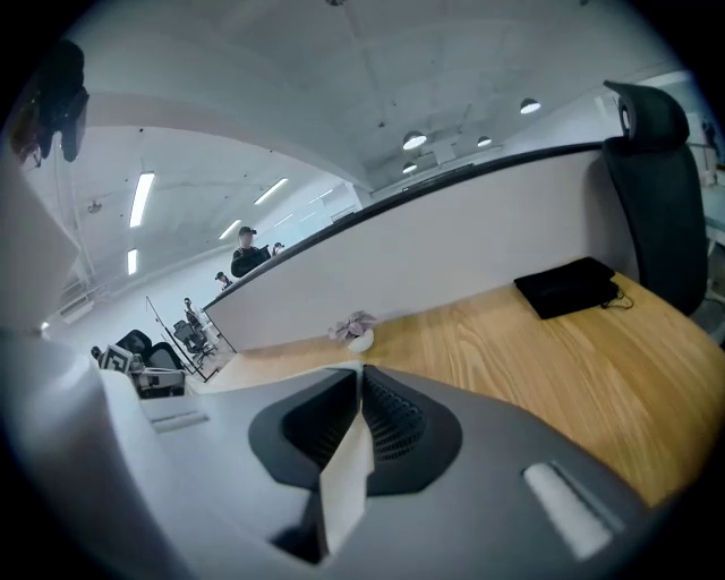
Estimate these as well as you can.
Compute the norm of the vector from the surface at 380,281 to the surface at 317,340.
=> About 25cm, straight-line.
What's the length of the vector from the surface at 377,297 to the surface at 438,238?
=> 18cm or so.
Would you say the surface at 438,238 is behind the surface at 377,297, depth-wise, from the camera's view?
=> nope
